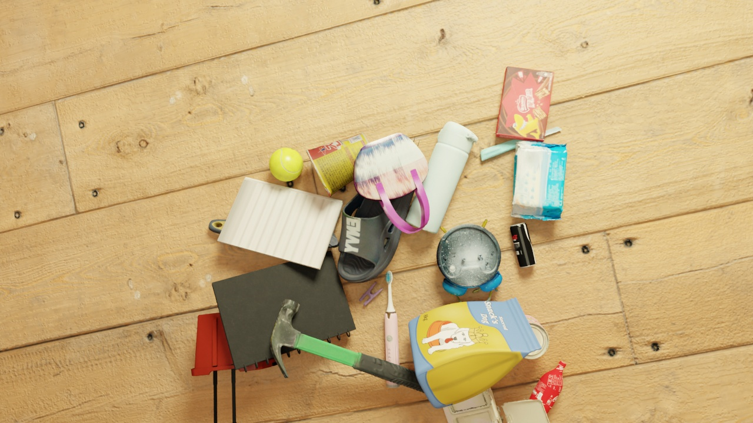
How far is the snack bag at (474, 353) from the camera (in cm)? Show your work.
Edges: (415, 374), (527, 319)
Real size across the line of sight ≈ 21.9 cm
Apparent size = √((527 − 415)² + (374 − 319)²) = 125 px
Focal length ≈ 540 px
Distance = focal length × real size / apparent size = 540 × 21.9 / 125 = 94.6 cm
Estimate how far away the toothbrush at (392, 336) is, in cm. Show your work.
Edges: (389, 270), (393, 387)
Real size across the line of sight ≈ 22.5 cm
Apparent size = √((393 − 389)² + (387 − 270)²) = 117 px
Distance = focal length × real size / apparent size = 540 × 22.5 / 117 = 103.8 cm
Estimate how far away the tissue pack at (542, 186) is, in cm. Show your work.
Edges: (539, 142), (539, 219)
Real size across the line of sight ≈ 14.2 cm
Apparent size = 219 − 142 = 77 px
Distance = focal length × real size / apparent size = 540 × 14.2 / 77 = 99.6 cm
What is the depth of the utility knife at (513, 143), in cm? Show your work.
Edges: (479, 156), (557, 126)
Real size across the line of sight ≈ 15.6 cm
Apparent size = √((557 − 479)² + (156 − 126)²) = 84 px
Distance = focal length × real size / apparent size = 540 × 15.6 / 84 = 100.3 cm
